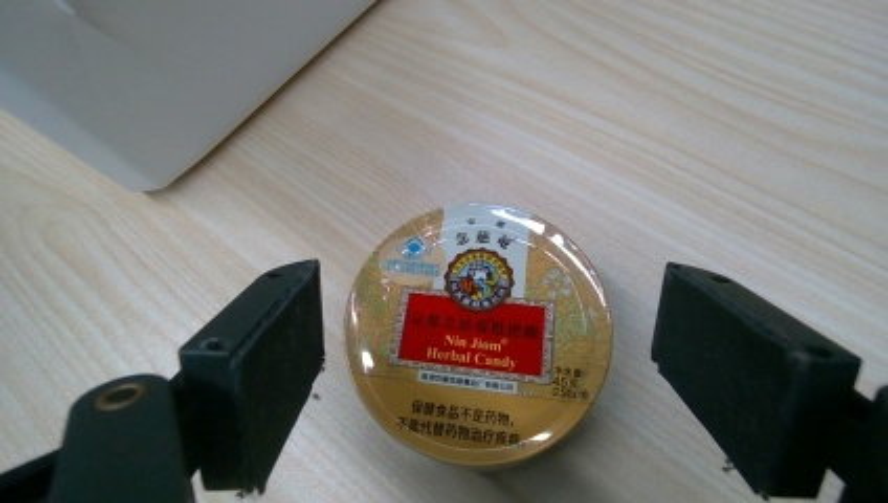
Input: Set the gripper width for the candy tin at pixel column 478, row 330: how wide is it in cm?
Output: 6.8 centimeters
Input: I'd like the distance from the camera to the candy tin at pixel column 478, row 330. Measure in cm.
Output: 11.7 centimeters
